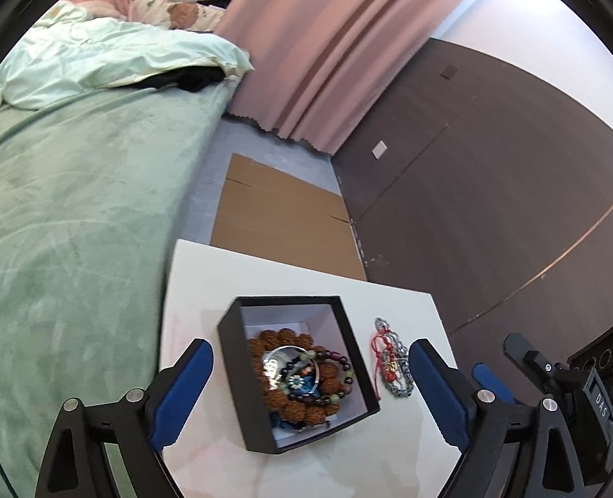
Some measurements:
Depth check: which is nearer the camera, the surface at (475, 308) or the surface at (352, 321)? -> The surface at (475, 308) and the surface at (352, 321) differ in depth, and the closer of them is the surface at (352, 321).
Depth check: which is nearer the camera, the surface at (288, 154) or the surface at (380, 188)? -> The surface at (288, 154) and the surface at (380, 188) differ in depth, and the closer of them is the surface at (380, 188).
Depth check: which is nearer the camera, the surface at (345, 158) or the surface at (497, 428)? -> The surface at (345, 158) and the surface at (497, 428) differ in depth, and the closer of them is the surface at (497, 428).
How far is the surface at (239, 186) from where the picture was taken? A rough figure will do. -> The surface at (239, 186) is at a depth of 109 cm.
